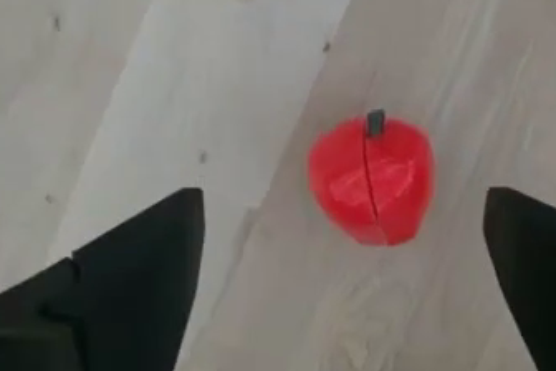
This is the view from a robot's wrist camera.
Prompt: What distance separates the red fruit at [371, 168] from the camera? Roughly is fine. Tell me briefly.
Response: Measured from the camera, the red fruit at [371, 168] is 9 in away.

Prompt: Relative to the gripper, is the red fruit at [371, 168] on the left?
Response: no

